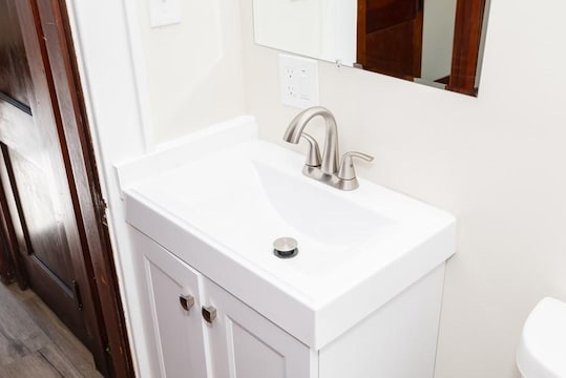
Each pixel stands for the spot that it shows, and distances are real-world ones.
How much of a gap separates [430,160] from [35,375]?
1.59 meters

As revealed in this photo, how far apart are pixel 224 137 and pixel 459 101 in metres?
0.64

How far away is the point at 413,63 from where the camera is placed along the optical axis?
1.17m

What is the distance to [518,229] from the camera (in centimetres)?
111

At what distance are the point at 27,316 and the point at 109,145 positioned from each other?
4.30ft

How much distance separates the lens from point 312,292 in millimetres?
1001

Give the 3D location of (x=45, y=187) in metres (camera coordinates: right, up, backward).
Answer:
(-0.73, 0.00, -1.87)

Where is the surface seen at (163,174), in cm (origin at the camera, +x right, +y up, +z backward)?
(-29, 3, -144)

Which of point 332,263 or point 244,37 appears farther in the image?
point 244,37

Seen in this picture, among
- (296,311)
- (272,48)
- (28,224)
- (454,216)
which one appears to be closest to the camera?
(296,311)

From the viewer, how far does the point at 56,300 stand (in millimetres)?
2238

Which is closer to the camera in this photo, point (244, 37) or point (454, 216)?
point (454, 216)

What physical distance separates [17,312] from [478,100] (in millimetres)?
1996

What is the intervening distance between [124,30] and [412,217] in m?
0.71

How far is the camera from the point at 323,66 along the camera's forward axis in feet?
4.38

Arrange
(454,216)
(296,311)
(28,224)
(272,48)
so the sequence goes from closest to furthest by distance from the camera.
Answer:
(296,311), (454,216), (272,48), (28,224)

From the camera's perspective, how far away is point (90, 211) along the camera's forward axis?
1.45 meters

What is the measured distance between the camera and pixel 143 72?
1.32 m

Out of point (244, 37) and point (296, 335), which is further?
point (244, 37)

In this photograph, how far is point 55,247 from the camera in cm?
202

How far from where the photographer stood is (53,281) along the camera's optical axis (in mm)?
2170

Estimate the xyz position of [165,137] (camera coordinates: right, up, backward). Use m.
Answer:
(-0.28, 0.12, -1.44)

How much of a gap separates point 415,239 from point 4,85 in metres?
1.37
